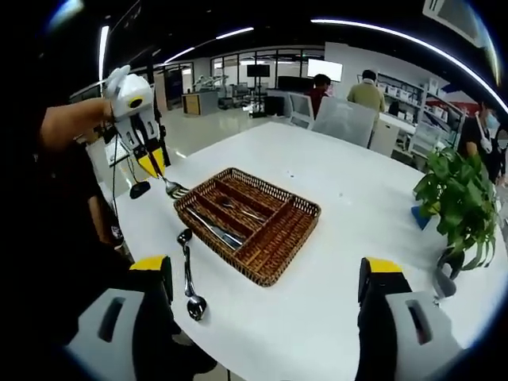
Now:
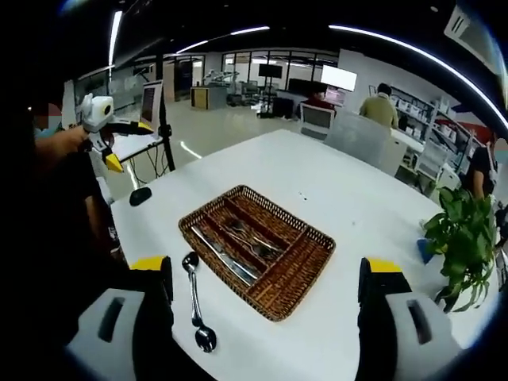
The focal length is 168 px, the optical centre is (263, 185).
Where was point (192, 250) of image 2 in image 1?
[186, 227]
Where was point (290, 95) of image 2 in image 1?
[281, 93]
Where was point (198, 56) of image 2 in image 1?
[187, 64]
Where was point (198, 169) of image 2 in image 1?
[192, 161]
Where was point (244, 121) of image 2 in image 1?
[237, 122]
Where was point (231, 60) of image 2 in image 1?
[219, 64]
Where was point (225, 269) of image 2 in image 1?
[216, 240]
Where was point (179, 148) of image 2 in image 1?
[174, 153]
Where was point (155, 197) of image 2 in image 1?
[153, 189]
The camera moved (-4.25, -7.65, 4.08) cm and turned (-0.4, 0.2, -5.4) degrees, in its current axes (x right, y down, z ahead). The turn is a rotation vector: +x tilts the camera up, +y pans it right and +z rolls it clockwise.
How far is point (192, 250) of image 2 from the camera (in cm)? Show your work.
Match in image 1: (186, 227)
Lens distortion: too large to triangulate
Depth ≈ 39.2 cm
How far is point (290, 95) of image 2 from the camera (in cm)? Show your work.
Match in image 1: (281, 93)
Lens distortion: too large to triangulate
Depth ≈ 417.1 cm
